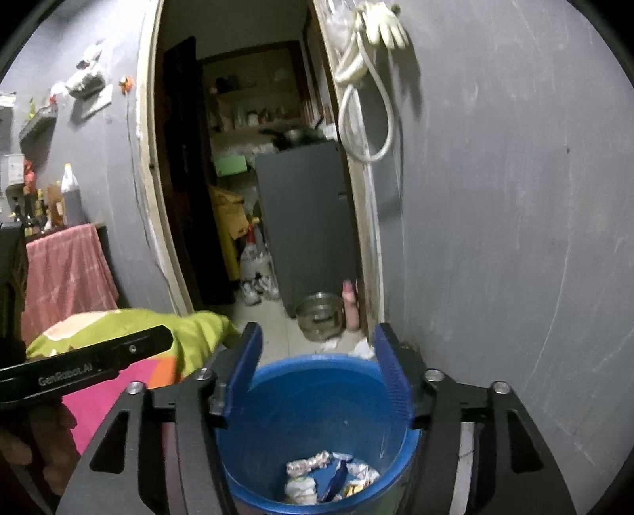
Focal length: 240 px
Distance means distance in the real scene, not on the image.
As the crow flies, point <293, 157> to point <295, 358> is 916mm.
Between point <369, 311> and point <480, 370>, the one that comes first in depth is point <480, 370>.
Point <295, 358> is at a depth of 374mm.
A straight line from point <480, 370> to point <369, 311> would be 514mm long.
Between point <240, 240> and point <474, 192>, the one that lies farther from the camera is point <240, 240>.
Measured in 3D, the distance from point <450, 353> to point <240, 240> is 1495mm.
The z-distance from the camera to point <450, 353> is 598mm.
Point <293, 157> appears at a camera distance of 1030mm.
